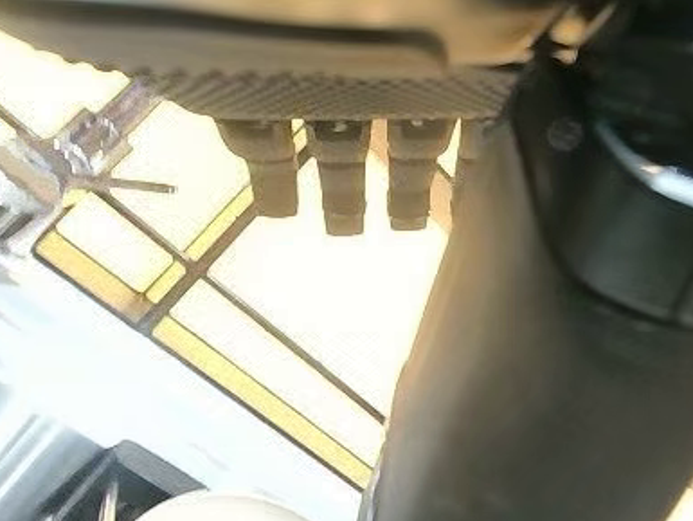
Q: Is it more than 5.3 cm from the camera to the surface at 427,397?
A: Yes
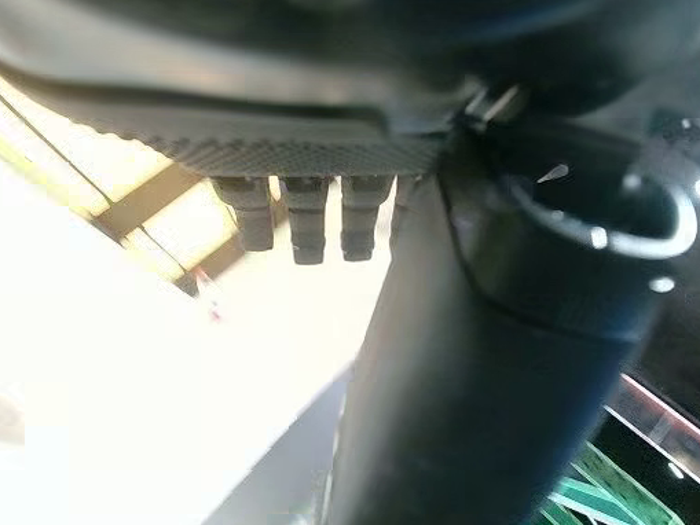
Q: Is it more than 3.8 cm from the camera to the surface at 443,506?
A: Yes
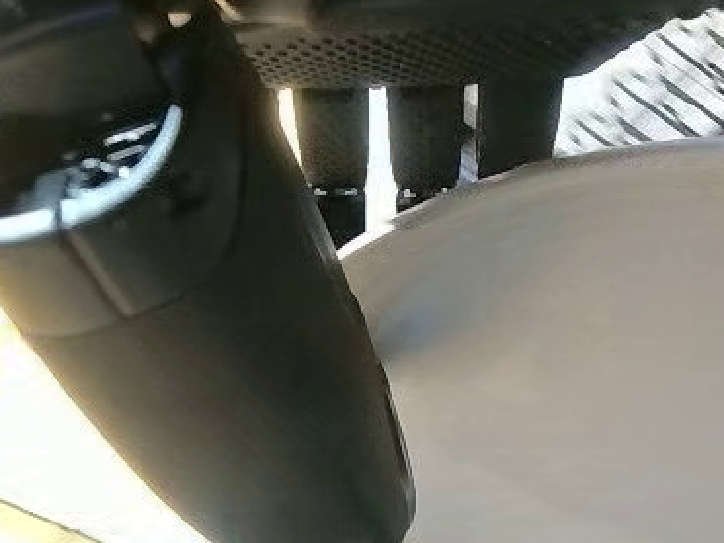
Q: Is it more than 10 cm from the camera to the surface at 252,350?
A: No
